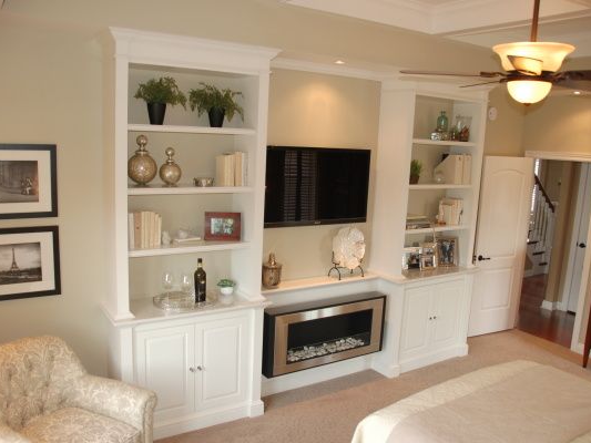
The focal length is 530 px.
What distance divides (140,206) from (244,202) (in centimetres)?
71

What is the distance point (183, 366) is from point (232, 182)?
127cm

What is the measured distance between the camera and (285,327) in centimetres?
396

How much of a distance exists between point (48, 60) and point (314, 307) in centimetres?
251

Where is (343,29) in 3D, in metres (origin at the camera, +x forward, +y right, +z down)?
(3.74, 0.34, -1.36)

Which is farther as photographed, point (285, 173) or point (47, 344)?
point (285, 173)

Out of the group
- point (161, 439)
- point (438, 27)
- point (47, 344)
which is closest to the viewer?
point (47, 344)

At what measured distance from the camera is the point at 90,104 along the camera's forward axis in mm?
3270

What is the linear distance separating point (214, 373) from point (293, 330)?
80cm

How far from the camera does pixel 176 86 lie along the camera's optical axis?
135 inches

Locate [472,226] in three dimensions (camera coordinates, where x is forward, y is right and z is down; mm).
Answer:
(5126, 1716, 48)

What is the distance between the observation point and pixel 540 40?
4.45 m

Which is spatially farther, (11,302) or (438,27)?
(438,27)

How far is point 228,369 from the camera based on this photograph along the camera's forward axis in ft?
12.2

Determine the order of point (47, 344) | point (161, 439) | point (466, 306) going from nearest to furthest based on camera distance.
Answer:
point (47, 344) → point (161, 439) → point (466, 306)

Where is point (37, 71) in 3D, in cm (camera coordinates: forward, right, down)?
(309, -152, -88)

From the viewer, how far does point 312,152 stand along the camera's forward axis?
13.5 feet

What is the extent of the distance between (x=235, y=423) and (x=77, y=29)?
2.75 metres

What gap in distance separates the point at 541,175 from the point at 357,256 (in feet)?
17.5

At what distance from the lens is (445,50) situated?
4326 millimetres

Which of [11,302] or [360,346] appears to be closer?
[11,302]

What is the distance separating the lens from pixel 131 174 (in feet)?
10.8

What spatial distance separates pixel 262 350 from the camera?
12.7 ft
